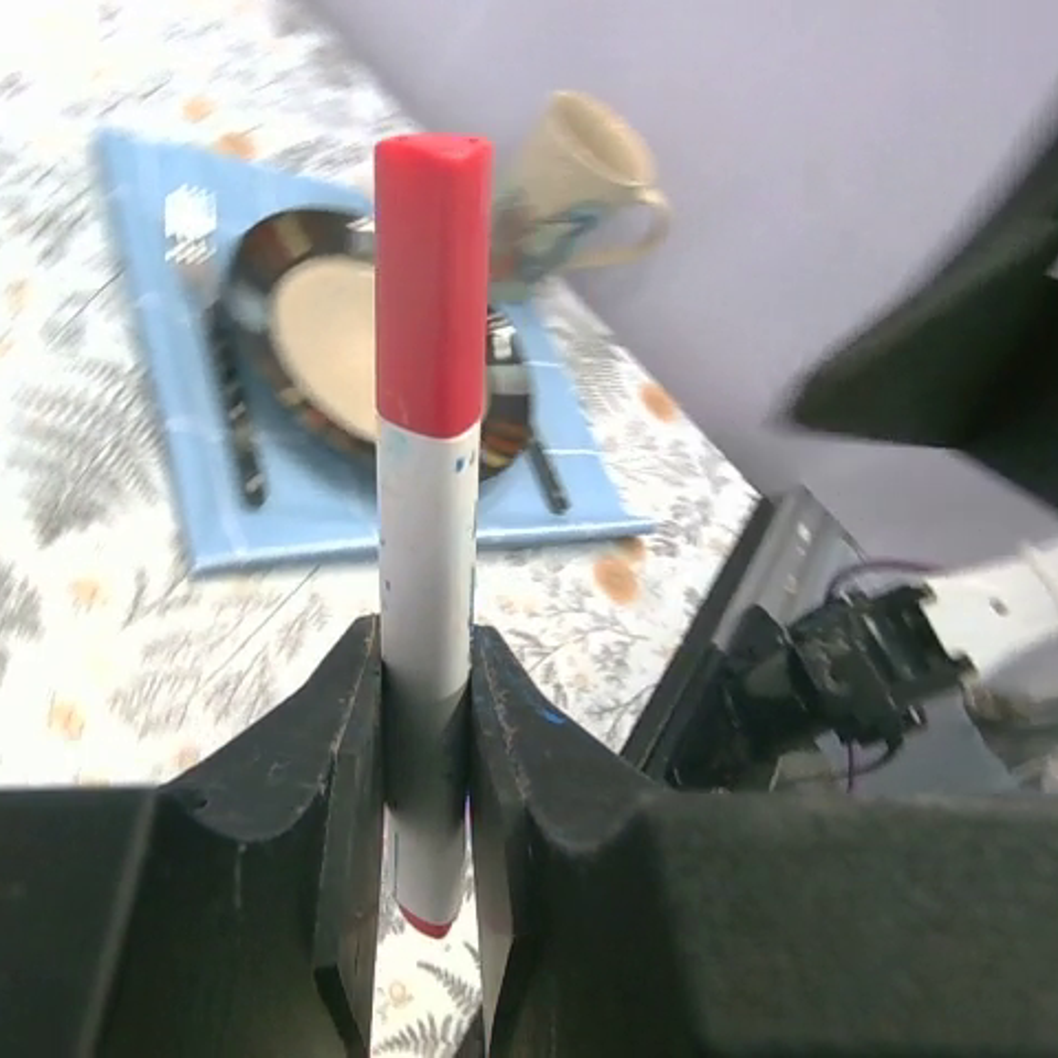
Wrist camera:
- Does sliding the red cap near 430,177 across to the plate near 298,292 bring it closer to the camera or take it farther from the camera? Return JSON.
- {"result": "farther"}
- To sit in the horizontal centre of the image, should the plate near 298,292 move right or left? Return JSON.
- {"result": "right"}
